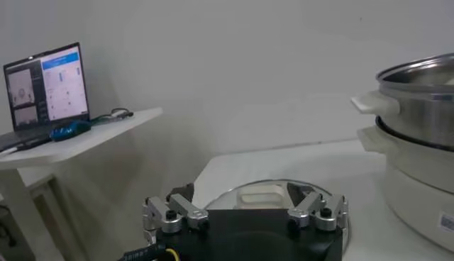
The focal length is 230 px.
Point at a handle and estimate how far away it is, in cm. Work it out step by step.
Pixel: (372, 103)
Edge pixels: (352, 102), (398, 102)
Size in the image = 398 - 352 = 46 px
Physical size ≈ 6.3 cm
Distance = focal length × physical size / size in the image = 230 × 6.3 / 46 = 31.5 cm
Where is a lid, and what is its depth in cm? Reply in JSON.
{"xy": [270, 193], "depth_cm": 39.5}
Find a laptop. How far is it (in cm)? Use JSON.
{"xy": [45, 78], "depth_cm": 79.8}
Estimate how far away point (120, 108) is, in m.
0.74
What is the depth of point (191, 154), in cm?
83.8
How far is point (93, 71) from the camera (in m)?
0.83
